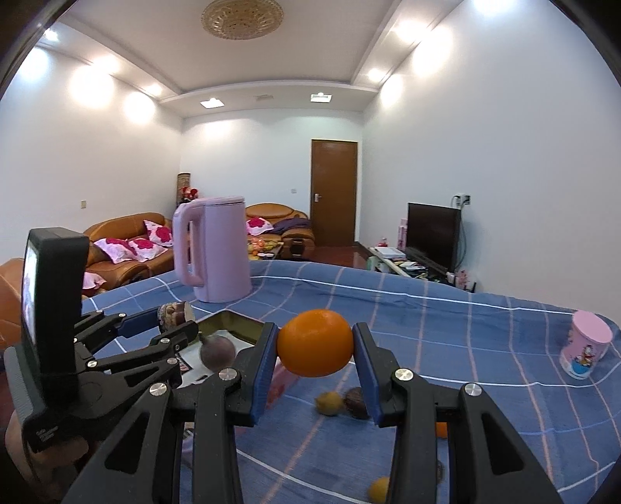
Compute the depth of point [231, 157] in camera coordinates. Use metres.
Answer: 3.9m
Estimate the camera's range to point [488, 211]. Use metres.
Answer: 1.2m
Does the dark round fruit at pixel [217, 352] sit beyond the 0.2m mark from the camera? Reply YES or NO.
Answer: YES
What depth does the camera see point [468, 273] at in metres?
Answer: 1.4m
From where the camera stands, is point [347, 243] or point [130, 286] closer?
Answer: Point [130, 286]
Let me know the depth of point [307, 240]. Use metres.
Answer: 3.4m
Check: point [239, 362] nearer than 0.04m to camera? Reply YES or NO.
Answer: NO
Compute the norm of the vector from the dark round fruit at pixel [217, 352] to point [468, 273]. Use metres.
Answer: 1.7m
